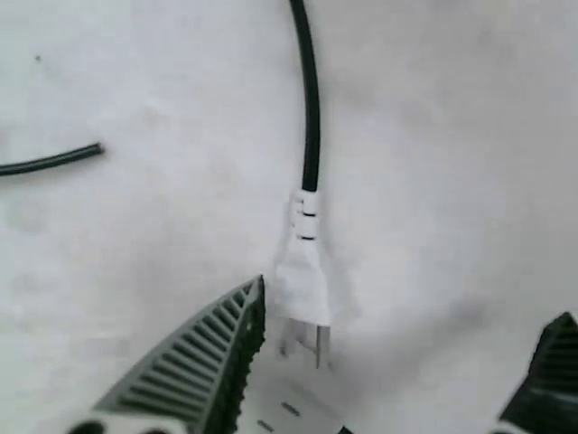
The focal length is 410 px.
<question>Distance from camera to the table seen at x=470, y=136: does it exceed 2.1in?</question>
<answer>Yes</answer>
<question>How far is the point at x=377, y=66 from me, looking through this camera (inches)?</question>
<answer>4.3</answer>
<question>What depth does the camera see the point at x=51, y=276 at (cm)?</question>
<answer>14.0</answer>
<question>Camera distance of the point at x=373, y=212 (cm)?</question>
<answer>12.9</answer>
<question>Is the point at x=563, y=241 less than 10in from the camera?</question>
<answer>Yes</answer>
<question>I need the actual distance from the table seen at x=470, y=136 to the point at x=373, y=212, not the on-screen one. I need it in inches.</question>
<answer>1.4</answer>
